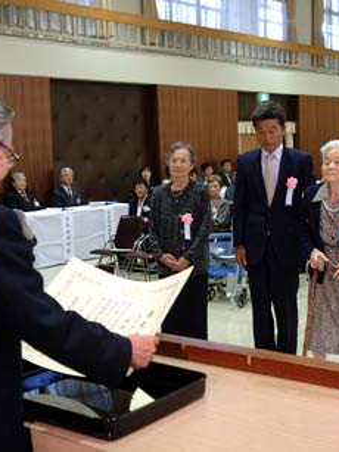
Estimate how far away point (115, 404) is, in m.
1.427
